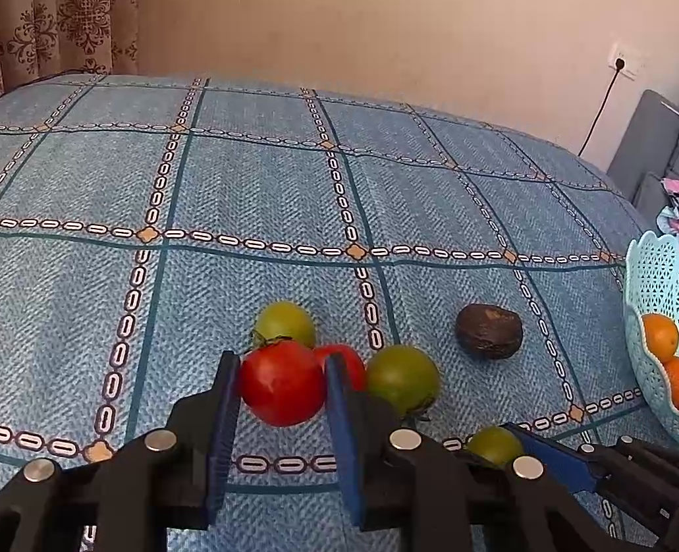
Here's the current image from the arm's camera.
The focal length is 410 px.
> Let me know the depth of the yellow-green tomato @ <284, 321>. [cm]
18.0
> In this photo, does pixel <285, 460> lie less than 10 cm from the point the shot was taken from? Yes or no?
No
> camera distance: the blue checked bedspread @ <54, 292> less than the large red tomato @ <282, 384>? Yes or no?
No
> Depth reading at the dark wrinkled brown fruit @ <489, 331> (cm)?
20.9
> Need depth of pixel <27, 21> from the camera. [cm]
33.9
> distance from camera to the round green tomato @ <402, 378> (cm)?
16.9
